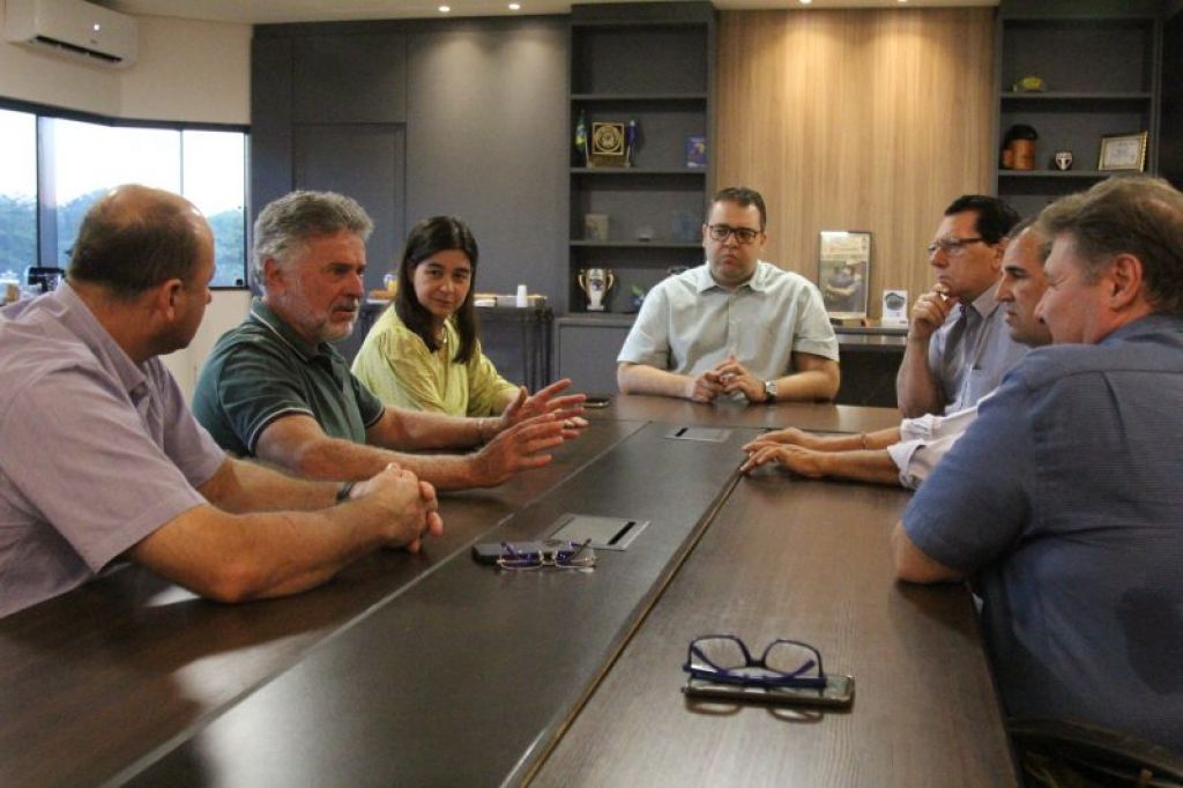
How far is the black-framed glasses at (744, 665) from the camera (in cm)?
134.8
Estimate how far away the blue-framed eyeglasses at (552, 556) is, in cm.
179.2
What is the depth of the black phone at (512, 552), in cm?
181.3
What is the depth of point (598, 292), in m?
7.840
